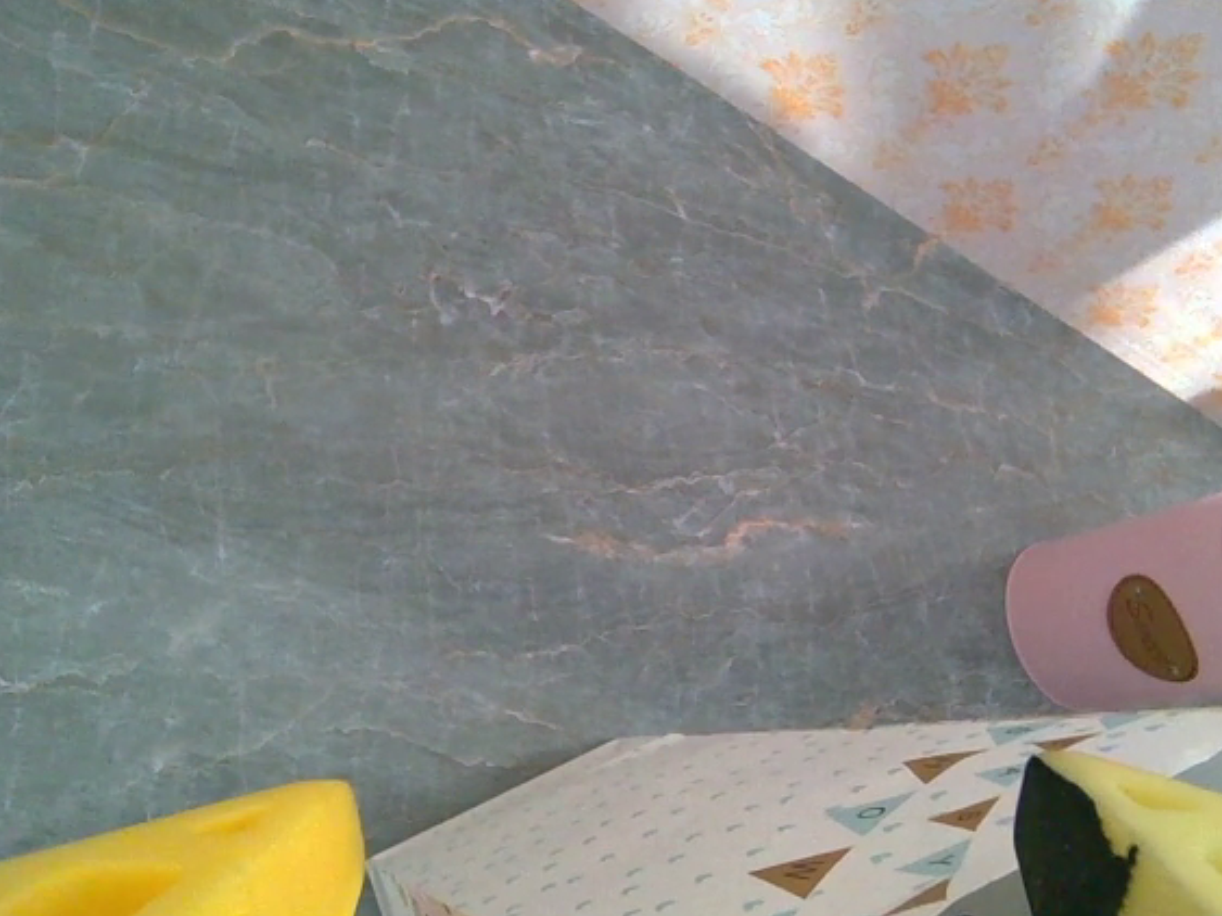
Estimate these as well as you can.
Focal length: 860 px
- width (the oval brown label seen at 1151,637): 36 mm
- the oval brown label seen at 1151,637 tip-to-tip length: 56 mm
